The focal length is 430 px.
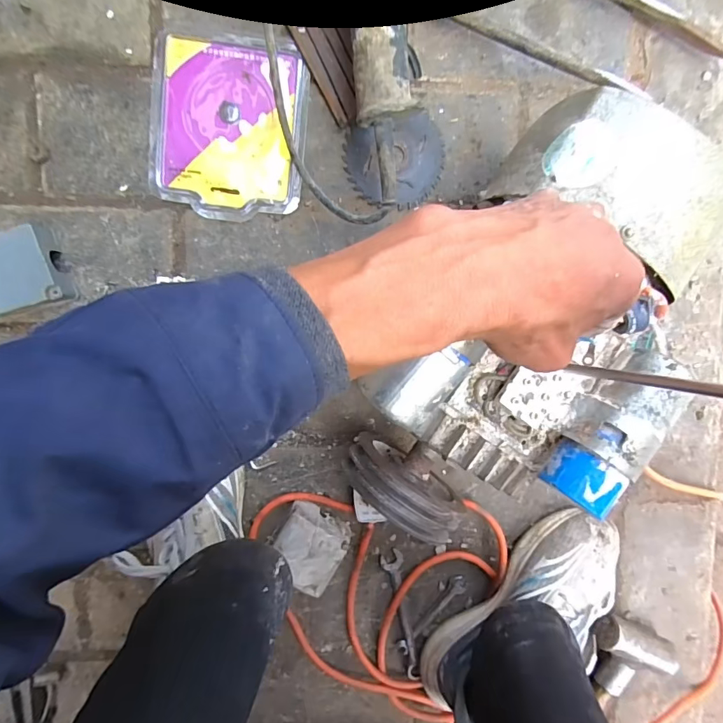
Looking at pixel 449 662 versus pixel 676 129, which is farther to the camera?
pixel 449 662

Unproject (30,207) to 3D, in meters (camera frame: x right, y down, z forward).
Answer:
(-0.328, -0.152, 0.431)

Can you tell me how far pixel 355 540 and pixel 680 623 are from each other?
42.4 cm

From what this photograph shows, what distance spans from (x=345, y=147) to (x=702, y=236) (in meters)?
0.32

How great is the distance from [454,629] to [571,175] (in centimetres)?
47.6

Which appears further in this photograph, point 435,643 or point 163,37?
point 435,643

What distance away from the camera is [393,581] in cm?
50.1

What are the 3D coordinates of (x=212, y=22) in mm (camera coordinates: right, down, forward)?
(-145, -330, 423)

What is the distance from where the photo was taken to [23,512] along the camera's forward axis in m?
0.11

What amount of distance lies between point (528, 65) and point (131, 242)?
1.475 feet

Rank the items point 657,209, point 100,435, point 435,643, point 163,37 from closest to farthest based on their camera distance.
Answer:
point 100,435, point 657,209, point 163,37, point 435,643

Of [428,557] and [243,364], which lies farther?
[428,557]

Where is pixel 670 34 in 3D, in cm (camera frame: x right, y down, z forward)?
(33.0, -34.9, 46.3)

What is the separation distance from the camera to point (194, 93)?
0.43 meters

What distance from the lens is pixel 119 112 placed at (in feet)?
1.40

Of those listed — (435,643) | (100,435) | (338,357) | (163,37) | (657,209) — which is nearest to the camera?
(100,435)

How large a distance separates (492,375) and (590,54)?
0.40 metres

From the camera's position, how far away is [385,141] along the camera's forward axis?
0.37 m

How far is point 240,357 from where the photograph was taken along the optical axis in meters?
0.14

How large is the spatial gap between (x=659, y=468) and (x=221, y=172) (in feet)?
1.95

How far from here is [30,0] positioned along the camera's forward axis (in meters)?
0.41

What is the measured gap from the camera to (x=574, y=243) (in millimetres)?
196

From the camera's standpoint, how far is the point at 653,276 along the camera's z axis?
0.31m
